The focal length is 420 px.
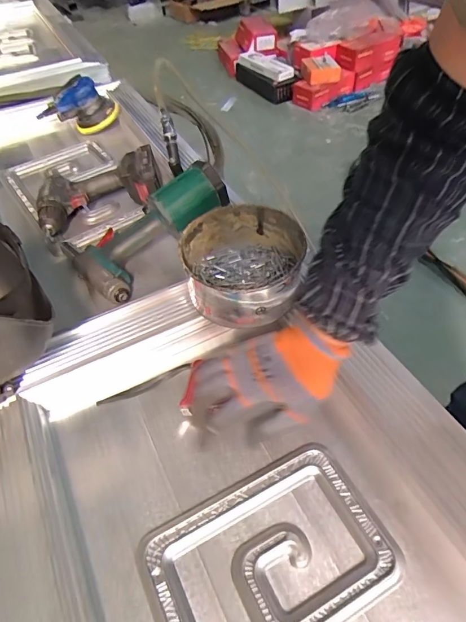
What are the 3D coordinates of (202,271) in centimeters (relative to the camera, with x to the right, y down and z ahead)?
(-4.4, -5.7, 60.8)

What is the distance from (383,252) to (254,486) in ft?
0.903

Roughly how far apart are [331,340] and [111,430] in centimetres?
28.8

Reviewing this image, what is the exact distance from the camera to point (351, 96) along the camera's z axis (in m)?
2.267

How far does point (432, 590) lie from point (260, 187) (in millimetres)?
1721

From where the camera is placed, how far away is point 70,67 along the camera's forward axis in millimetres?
1210

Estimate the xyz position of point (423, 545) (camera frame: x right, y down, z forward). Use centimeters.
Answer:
(18.7, 23.0, 41.3)

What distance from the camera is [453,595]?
15.16 inches

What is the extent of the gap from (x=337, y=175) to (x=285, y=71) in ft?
2.416

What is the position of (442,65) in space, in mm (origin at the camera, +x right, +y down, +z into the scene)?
(156, -183, 315)

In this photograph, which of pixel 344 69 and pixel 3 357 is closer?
pixel 3 357

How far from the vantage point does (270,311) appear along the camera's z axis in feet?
1.778

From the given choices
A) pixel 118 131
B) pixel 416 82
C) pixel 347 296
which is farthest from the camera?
pixel 118 131

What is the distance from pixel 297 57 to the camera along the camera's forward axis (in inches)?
88.31

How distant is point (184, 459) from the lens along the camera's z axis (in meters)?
0.486

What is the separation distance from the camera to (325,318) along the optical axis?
396 millimetres

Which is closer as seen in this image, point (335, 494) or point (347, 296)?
point (347, 296)

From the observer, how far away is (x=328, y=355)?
0.417 meters

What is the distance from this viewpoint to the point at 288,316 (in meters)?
0.570

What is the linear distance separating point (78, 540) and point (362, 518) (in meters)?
0.284

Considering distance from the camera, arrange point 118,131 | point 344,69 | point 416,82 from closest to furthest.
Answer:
point 416,82, point 118,131, point 344,69

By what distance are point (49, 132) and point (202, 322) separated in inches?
32.16

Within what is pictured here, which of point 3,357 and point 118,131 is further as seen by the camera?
point 118,131
